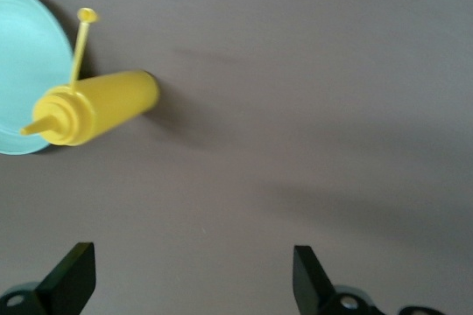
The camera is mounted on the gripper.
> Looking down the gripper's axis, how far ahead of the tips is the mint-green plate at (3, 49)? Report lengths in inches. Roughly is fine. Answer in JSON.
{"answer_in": 10}
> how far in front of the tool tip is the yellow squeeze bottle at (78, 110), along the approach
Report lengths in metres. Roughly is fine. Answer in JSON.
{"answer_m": 0.09}
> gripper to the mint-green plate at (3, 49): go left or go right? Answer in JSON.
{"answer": "left"}
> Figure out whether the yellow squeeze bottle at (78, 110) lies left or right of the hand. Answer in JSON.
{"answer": "left"}
